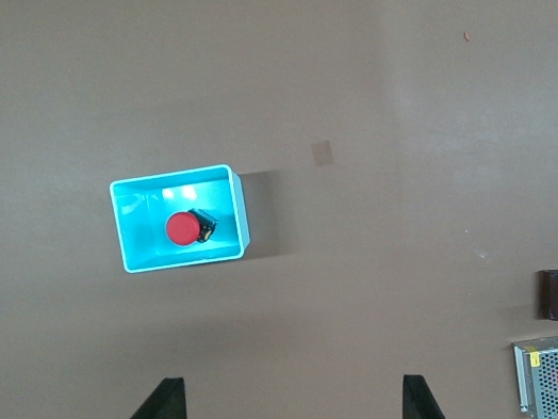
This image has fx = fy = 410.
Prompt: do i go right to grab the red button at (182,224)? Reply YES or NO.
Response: NO

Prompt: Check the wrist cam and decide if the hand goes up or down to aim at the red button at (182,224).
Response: Up, in the camera frame.

